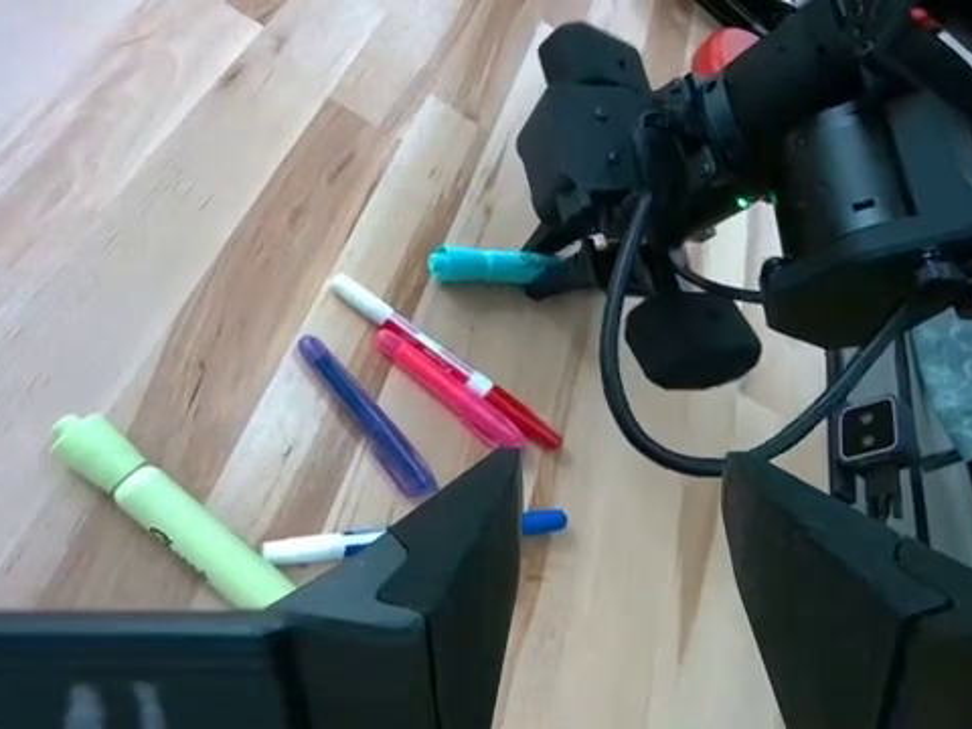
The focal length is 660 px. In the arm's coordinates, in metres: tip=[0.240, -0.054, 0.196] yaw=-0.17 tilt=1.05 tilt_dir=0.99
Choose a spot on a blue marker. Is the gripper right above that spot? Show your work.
Blue marker: pixel (320, 547)
Where the gripper would land: (305, 655)
Gap right in the image ≈ -0.004 m
Gap up in the image ≈ 0.038 m
Image right, in the arm's axes = (cos(yaw), sin(yaw)) = (cos(-0.17), sin(-0.17)) = (0.986, -0.169)
Image up, in the arm's axes = (-sin(yaw), cos(yaw)) = (0.169, 0.986)
Move = gap right · image right + gap up · image up = -0.004 · (0.986, -0.169) + 0.038 · (0.169, 0.986) = (0.002, 0.038) m
Target = tip + move = (0.240, -0.054) + (0.002, 0.038) = (0.242, -0.016) m
Distance to move = √(0.002² + 0.038²) = 0.038 m
Lined up (within 0.02 m)? 0.038 ≥ 0.02, so no
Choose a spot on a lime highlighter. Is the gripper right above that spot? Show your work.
Lime highlighter: pixel (96, 452)
Where the gripper would land: (305, 655)
Gap right in the image ≈ -0.086 m
Gap up in the image ≈ 0.053 m
Image right, in the arm's axes = (cos(yaw), sin(yaw)) = (cos(-0.17), sin(-0.17)) = (0.986, -0.169)
Image up, in the arm's axes = (-sin(yaw), cos(yaw)) = (0.169, 0.986)
Move = gap right · image right + gap up · image up = -0.086 · (0.986, -0.169) + 0.053 · (0.169, 0.986) = (-0.076, 0.067) m
Target = tip + move = (0.240, -0.054) + (-0.076, 0.067) = (0.164, 0.013) m
Distance to move = √((-0.076)² + 0.067²) = 0.101 m
Lined up (within 0.02 m)? 0.101 ≥ 0.02, so no
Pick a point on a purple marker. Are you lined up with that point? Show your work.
Purple marker: pixel (397, 454)
Where the gripper would land: (305, 655)
Gap right in the image ≈ 0.019 m
Gap up in the image ≈ 0.082 m
Image right, in the arm's axes = (cos(yaw), sin(yaw)) = (cos(-0.17), sin(-0.17)) = (0.986, -0.169)
Image up, in the arm's axes = (-sin(yaw), cos(yaw)) = (0.169, 0.986)
Move = gap right · image right + gap up · image up = 0.019 · (0.986, -0.169) + 0.082 · (0.169, 0.986) = (0.033, 0.078) m
Target = tip + move = (0.240, -0.054) + (0.033, 0.078) = (0.273, 0.024) m
Distance to move = √(0.033² + 0.078²) = 0.085 m
Lined up (within 0.02 m)? 0.085 ≥ 0.02, so no
